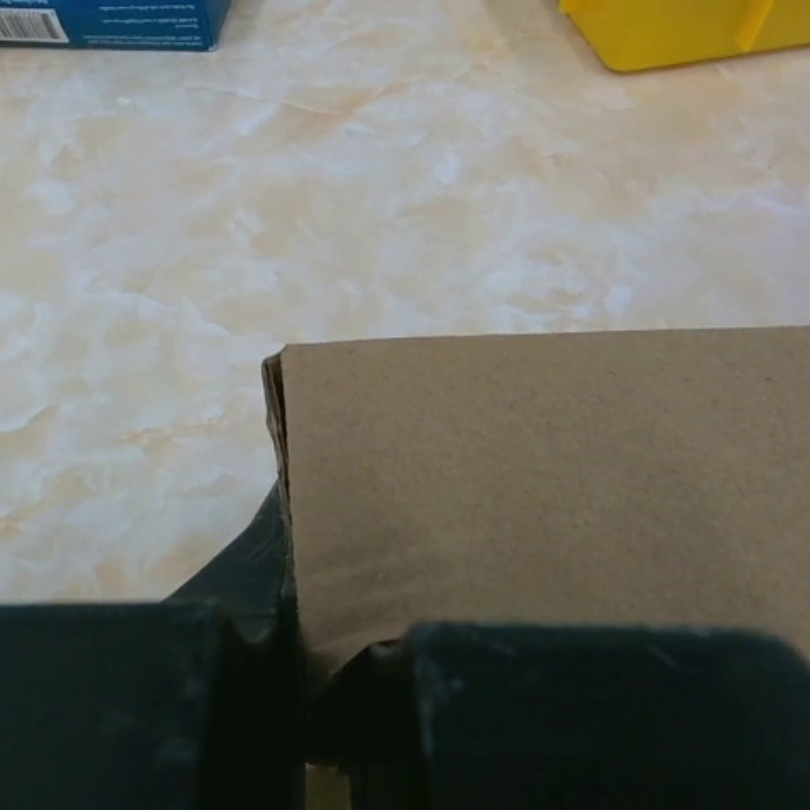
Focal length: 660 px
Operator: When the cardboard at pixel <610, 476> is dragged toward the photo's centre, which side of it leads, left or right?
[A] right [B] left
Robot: B
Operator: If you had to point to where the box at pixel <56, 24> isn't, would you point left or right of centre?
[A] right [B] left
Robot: A
